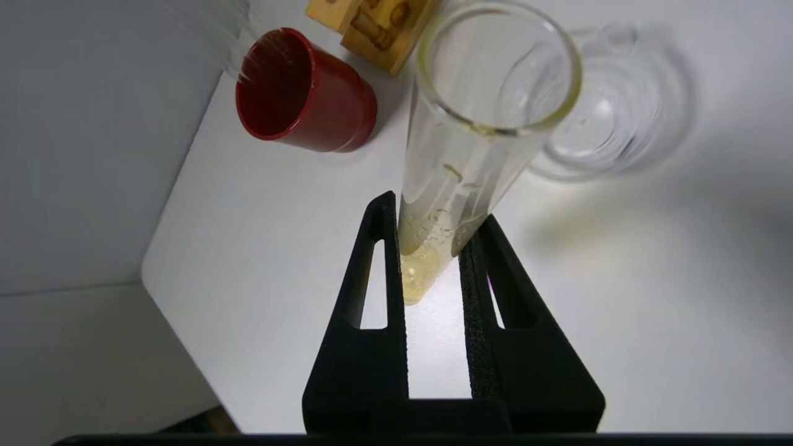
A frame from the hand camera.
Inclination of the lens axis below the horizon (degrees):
60
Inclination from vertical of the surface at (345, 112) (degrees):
6
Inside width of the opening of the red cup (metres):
0.073
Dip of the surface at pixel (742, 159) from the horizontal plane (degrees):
0
